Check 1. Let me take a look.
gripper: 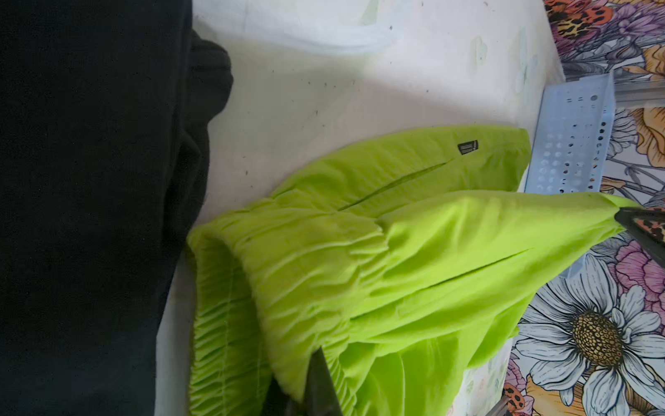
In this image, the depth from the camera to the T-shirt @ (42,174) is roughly 0.065 metres.
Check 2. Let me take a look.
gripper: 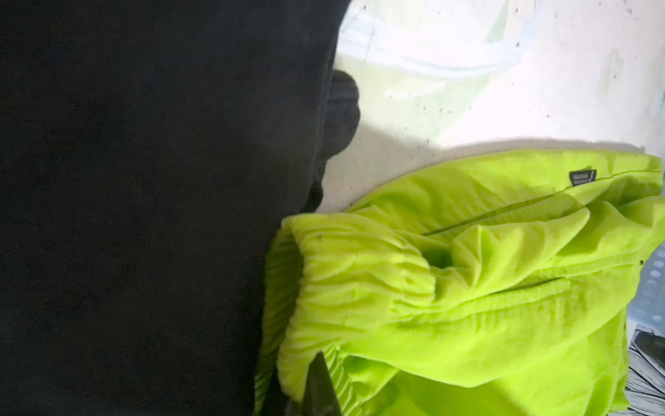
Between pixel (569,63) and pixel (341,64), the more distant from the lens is pixel (569,63).
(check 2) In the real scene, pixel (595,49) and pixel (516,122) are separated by 0.126 metres, point to point.
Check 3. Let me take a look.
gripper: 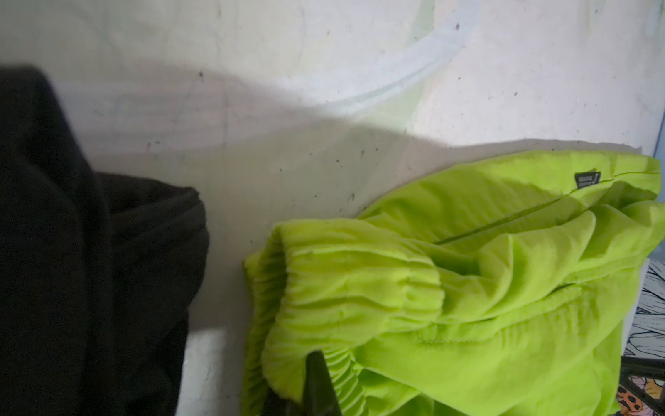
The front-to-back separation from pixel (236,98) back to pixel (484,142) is 0.093 metres.
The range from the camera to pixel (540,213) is 0.213 metres.
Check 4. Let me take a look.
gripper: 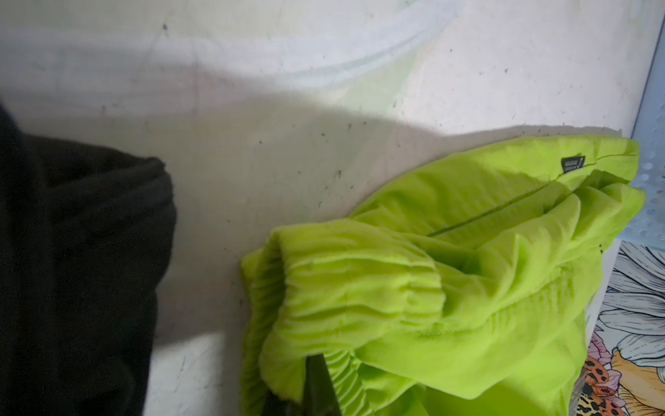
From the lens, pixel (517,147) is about 0.201 metres away.
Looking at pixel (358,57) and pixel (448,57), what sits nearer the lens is pixel (358,57).
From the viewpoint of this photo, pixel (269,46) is 0.086 metres away.
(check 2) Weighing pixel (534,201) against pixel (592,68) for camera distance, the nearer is pixel (534,201).
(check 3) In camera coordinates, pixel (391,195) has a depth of 0.138 metres.
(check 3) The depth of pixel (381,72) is 0.122 metres.
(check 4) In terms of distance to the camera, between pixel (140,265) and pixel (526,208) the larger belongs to pixel (526,208).
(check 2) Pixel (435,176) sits 0.164 metres from the camera.
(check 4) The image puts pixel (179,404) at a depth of 0.094 metres.
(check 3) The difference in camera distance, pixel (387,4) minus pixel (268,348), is 0.038 metres.
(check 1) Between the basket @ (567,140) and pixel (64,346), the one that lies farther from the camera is the basket @ (567,140).
